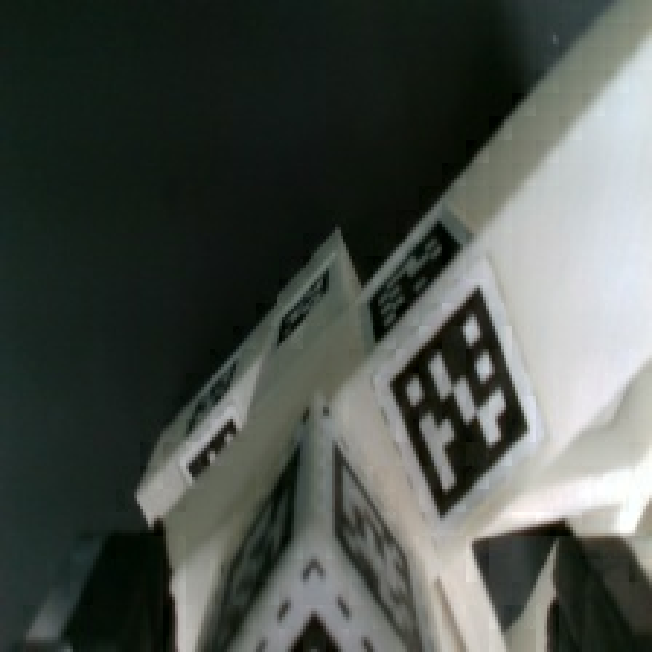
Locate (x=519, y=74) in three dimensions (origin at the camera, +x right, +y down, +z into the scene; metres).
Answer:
(0.071, -0.052, 0.174)

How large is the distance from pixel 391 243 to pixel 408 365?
3.97 inches

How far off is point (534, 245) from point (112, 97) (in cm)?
15.7

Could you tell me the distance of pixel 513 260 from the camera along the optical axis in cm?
8.3

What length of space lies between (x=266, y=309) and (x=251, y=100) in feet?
0.154

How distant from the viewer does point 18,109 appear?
0.177 m

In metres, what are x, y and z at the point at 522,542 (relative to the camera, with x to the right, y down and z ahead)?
(0.085, 0.055, 0.204)

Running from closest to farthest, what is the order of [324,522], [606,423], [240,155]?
[324,522] < [606,423] < [240,155]

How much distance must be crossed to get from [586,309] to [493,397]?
0.019 m

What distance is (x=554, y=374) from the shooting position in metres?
0.087

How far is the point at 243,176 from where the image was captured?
0.180 meters

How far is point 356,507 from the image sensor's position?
0.076 metres

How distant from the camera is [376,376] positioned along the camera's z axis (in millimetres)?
87

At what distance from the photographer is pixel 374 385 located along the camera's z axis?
8.7cm

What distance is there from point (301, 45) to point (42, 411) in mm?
140

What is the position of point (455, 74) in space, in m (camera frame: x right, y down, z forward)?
(0.047, -0.052, 0.174)

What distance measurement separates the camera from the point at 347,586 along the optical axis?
60 millimetres

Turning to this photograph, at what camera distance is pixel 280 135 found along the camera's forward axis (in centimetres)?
17.8

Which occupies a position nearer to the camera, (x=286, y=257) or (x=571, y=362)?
(x=571, y=362)

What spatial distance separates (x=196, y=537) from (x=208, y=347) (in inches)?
3.89

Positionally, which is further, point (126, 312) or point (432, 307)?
point (126, 312)

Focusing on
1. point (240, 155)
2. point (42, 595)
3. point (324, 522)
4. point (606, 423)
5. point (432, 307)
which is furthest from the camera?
point (42, 595)

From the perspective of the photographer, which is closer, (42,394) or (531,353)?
(531,353)
